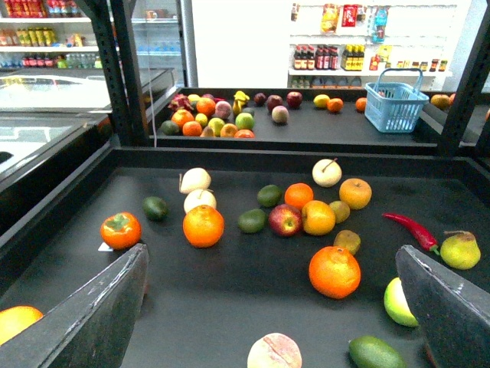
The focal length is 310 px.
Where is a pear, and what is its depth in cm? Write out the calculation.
Position in the image: (460, 250)
Opposite edges: (460, 231), (460, 269)
Span in pixels = 269 - 231 = 38 px
Actual span ≈ 8.5 cm
Depth = focal length * actual span / span in pixels = 310 * 8.5 / 38 = 69.3 cm
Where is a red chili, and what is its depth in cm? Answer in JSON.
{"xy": [412, 228], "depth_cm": 77.4}
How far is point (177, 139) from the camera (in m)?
1.159
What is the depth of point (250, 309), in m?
0.593
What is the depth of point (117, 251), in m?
0.733
